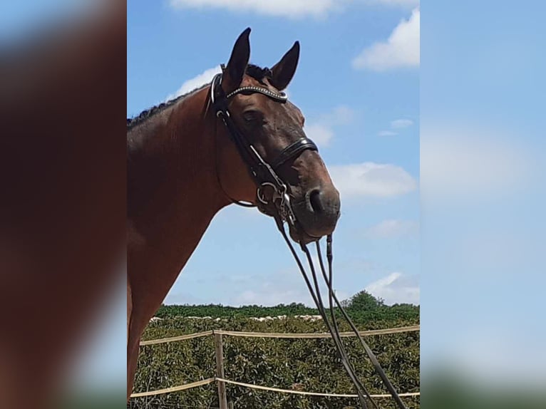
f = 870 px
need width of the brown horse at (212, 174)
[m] roughly 0.720 meters
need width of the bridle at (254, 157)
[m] roughly 0.225 meters
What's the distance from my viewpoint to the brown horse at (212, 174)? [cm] roughly 294.0 centimeters
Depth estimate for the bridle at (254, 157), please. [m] roughly 2.870 meters
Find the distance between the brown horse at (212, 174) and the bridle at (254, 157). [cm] roughly 16.8 centimeters
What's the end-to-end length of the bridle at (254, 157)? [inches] roughly 22.7 inches
